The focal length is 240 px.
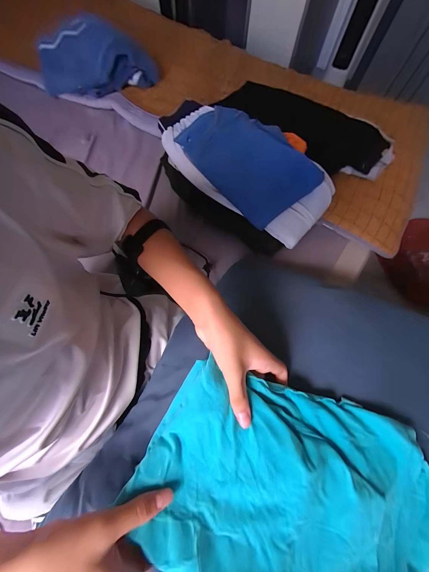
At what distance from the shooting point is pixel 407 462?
274 millimetres

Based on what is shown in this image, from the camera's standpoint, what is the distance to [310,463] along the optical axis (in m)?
0.255

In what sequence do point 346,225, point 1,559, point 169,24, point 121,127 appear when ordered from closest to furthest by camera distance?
1. point 1,559
2. point 346,225
3. point 121,127
4. point 169,24

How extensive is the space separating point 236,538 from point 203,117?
28.81 inches

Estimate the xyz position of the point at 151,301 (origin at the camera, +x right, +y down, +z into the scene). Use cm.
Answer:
(-12.4, 3.0, 46.8)

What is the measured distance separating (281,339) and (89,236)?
1.235 feet

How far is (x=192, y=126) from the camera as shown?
552mm

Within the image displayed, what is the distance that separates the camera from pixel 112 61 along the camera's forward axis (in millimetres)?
731

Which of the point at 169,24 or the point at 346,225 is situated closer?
the point at 346,225

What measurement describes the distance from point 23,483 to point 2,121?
0.432 metres

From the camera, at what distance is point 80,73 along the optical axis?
777 mm

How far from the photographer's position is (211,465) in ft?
0.846

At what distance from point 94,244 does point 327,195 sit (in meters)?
0.506

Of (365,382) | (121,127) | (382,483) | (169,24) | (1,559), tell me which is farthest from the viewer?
(169,24)

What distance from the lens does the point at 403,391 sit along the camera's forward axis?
381mm

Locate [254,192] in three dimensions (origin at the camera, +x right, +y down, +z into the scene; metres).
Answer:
(0.087, -0.204, 0.517)

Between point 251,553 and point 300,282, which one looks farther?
point 300,282

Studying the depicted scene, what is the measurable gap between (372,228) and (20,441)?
0.805m

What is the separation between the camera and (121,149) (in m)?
0.801

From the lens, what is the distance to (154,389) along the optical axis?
0.346 m

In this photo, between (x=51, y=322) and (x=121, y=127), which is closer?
(x=51, y=322)

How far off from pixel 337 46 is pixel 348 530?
2.163 m

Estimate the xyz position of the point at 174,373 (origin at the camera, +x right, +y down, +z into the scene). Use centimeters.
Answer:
(-5.8, 12.7, 34.1)
